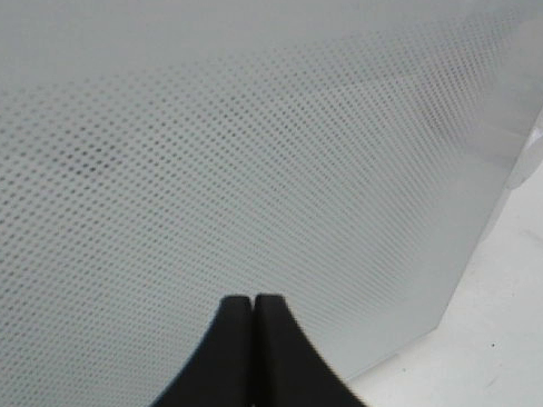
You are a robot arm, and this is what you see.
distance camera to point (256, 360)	4 in
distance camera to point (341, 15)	7 in
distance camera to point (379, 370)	13 in
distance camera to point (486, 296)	15 in
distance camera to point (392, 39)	8 in
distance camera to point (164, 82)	6 in
